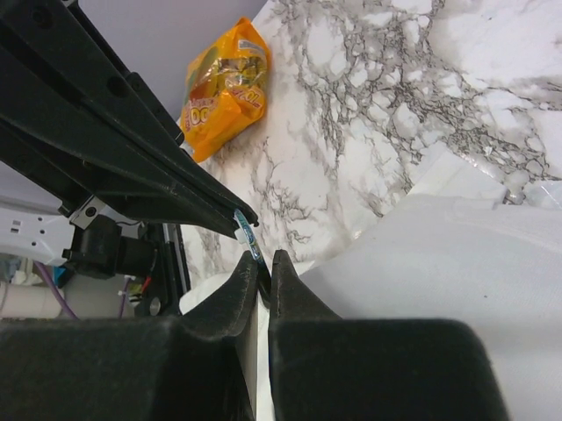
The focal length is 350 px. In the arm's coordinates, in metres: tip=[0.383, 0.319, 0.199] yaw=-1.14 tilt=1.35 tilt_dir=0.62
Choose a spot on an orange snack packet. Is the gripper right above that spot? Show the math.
Orange snack packet: pixel (226, 76)
Spot straight below the gripper: (424, 303)
Offset right in the picture ~ -0.200 m
Offset up in the picture ~ 0.327 m
Picture right, in the arm's axes = (cos(yaw), sin(yaw)) = (cos(-1.14), sin(-1.14)) = (0.418, -0.909)
Picture up, in the arm's axes = (-sin(yaw), cos(yaw)) = (0.909, 0.418)
Move = offset right * picture right + offset up * picture up = -0.200 * (0.418, -0.909) + 0.327 * (0.909, 0.418) = (0.214, 0.318) m
Target = tip + move = (0.383, 0.319) + (0.214, 0.318) = (0.597, 0.637) m
Length of the move = sqrt(0.214**2 + 0.318**2) = 0.383 m
Lined up (within 0.02 m)? 0.383 >= 0.02, so no
